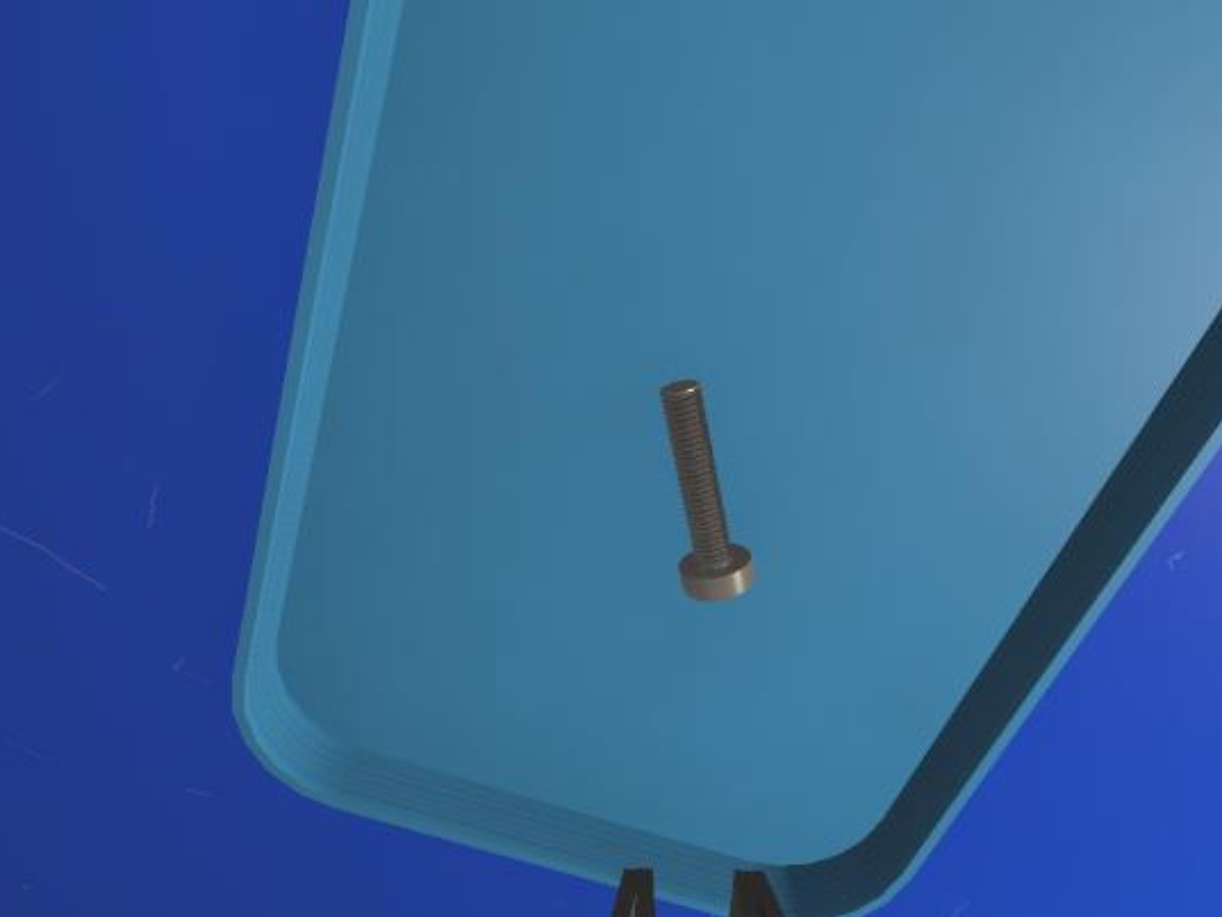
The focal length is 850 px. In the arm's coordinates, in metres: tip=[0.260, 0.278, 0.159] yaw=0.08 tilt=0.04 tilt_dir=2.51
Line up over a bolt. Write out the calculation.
Bolt: pixel (702, 499)
Spot straight below the gripper: (666, 486)
Error right in the picture ≈ 0.008 m
Error up in the picture ≈ 0.002 m
Picture right, in the arm's axes = (cos(yaw), sin(yaw)) = (cos(0.08), sin(0.08)) = (0.997, 0.080)
Picture up, in the arm's axes = (-sin(yaw), cos(yaw)) = (-0.080, 0.997)
Move = error right × picture right + error up × picture up = 0.008 × (0.997, 0.080) + 0.002 × (-0.080, 0.997) = (0.008, 0.003) m
Target = tip + move = (0.260, 0.278) + (0.008, 0.003) = (0.268, 0.281) m
Distance to move = √(0.008² + 0.003²) = 0.009 m
Already lined up (within 0.02 m)? 0.009 < 0.02, so yes
